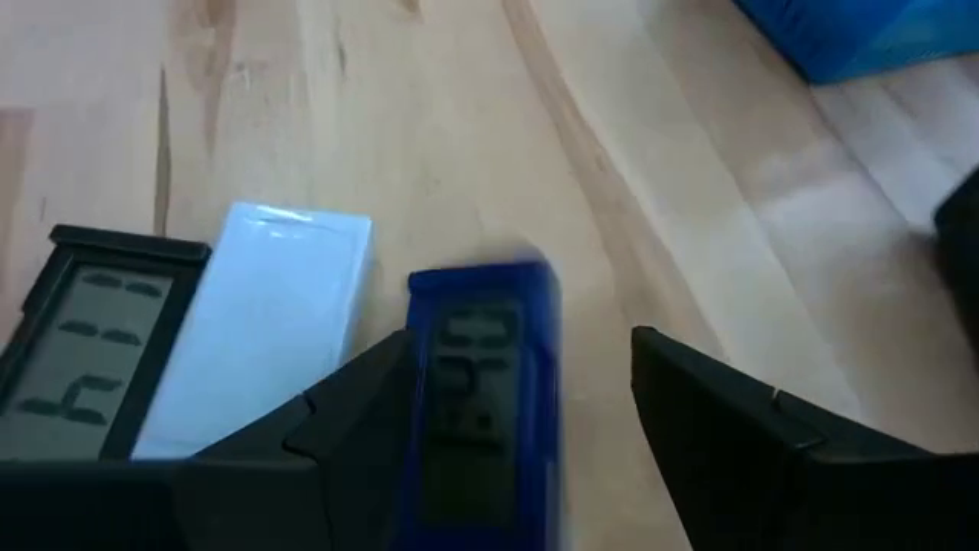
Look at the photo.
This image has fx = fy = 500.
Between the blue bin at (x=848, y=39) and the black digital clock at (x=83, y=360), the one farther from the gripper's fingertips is the blue bin.
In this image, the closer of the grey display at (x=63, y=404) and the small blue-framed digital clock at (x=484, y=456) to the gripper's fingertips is the small blue-framed digital clock.
